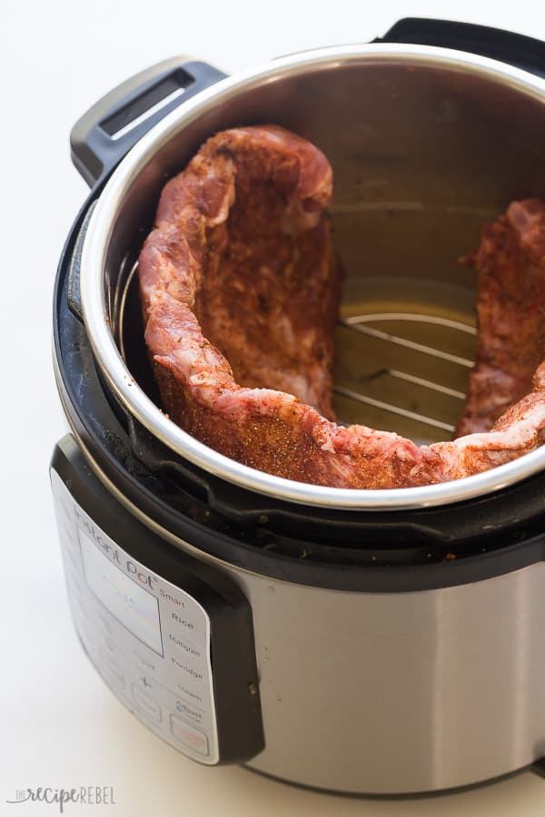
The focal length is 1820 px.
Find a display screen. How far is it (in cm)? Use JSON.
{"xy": [122, 595], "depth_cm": 87.0}
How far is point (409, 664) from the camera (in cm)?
84.3
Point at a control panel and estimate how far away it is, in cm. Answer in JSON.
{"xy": [141, 632], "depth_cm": 87.8}
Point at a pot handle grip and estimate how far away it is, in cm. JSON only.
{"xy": [133, 113], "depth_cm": 98.1}
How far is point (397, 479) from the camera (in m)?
0.843
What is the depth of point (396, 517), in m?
0.798
